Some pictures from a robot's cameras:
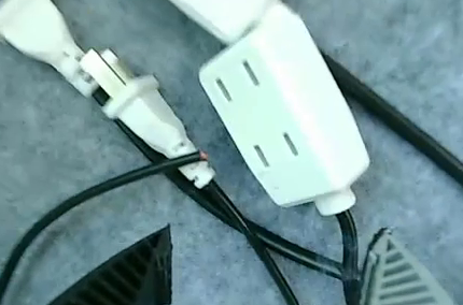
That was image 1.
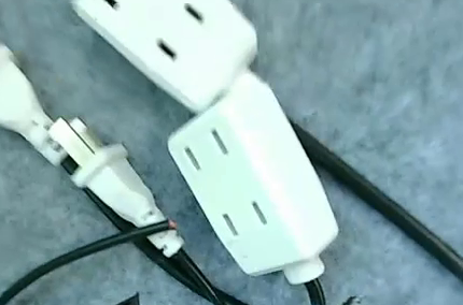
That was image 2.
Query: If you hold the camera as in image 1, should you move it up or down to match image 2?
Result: Up.
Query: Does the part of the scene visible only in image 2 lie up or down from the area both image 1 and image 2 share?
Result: Up.
